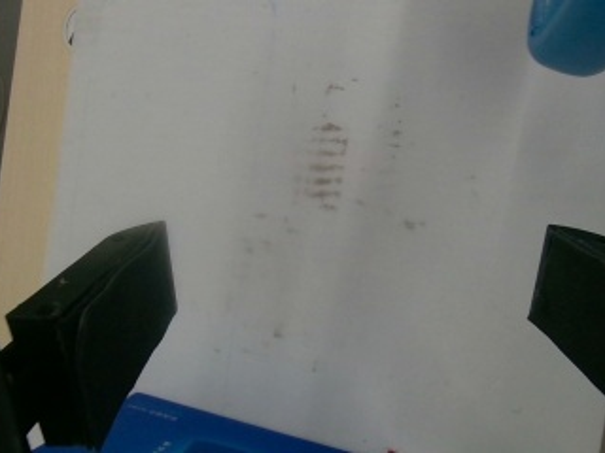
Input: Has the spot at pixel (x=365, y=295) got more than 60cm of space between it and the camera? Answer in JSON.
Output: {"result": false}
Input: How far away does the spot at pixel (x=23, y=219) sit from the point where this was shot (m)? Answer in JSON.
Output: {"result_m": 0.434}
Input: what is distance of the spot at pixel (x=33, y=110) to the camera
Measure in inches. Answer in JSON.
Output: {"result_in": 17.1}
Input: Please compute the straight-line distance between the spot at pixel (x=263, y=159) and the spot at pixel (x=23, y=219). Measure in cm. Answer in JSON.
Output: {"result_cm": 27.5}
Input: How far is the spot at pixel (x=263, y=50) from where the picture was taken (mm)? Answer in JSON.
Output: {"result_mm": 358}
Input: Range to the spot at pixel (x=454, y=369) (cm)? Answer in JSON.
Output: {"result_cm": 31.9}
